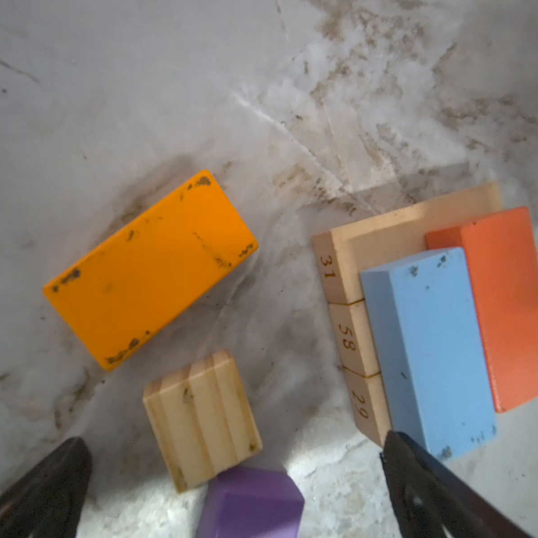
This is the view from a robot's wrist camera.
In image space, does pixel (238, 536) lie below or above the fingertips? below
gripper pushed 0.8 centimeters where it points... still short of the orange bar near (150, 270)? yes
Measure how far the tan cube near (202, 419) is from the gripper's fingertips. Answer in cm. 1.5 centimeters
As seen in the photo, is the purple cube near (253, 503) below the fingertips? yes
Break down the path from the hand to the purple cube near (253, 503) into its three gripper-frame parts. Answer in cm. 0.6 centimeters right, then 1.4 centimeters down, then 0.5 centimeters back
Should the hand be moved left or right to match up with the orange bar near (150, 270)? left
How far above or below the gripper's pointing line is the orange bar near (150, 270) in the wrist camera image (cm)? 5.0 centimeters up
